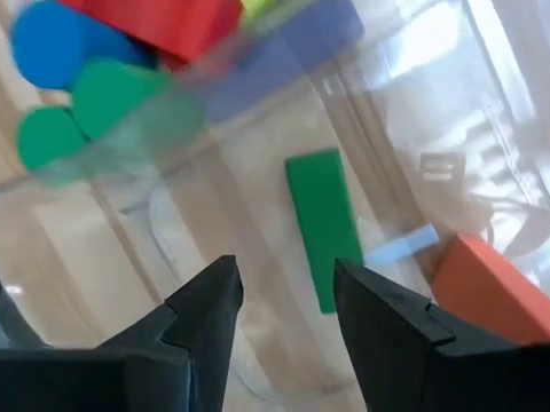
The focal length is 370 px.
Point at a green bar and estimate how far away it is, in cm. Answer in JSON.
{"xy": [324, 229], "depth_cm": 16.9}
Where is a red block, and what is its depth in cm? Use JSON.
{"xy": [499, 291], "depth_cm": 11.1}
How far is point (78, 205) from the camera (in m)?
0.214
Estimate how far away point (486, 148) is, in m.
0.154
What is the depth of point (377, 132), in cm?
16.3
